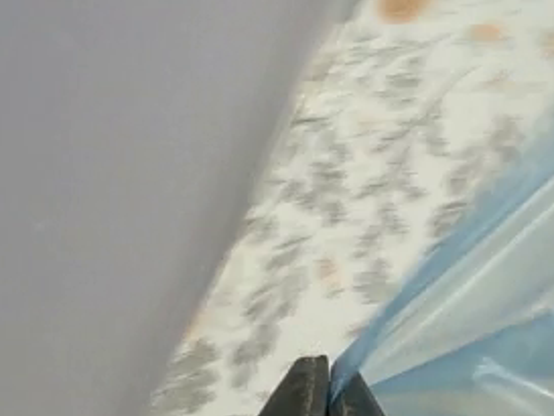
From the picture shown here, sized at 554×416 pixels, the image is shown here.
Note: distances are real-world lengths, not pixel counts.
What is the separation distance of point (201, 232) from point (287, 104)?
0.351ft

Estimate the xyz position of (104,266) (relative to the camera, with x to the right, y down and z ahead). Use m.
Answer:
(-0.103, 0.036, 0.486)

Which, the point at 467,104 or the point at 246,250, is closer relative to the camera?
the point at 467,104

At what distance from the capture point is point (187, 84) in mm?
500

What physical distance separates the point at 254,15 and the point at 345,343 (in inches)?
8.63

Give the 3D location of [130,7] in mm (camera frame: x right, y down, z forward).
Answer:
(-79, -110, 456)

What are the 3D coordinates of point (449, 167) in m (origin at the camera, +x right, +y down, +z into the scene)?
(0.104, -0.024, 0.478)

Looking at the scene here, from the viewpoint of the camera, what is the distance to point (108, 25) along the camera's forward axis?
0.449 metres

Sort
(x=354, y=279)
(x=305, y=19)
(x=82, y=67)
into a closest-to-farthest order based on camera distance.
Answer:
(x=82, y=67)
(x=354, y=279)
(x=305, y=19)

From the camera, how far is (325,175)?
1.704 feet

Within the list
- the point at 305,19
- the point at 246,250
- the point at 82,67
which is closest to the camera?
the point at 82,67

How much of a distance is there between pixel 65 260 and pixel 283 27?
21.4 centimetres

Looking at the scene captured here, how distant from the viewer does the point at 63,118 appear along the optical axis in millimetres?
443

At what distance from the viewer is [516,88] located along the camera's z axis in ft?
1.562

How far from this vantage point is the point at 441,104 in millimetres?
497

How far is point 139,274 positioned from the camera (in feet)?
1.664

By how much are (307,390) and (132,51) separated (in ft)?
1.223

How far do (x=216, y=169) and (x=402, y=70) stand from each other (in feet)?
0.453

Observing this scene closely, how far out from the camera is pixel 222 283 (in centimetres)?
52.7

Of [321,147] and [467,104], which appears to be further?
[321,147]

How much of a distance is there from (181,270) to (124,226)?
5.8cm

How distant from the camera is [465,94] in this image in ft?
1.612

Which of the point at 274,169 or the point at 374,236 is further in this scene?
the point at 274,169
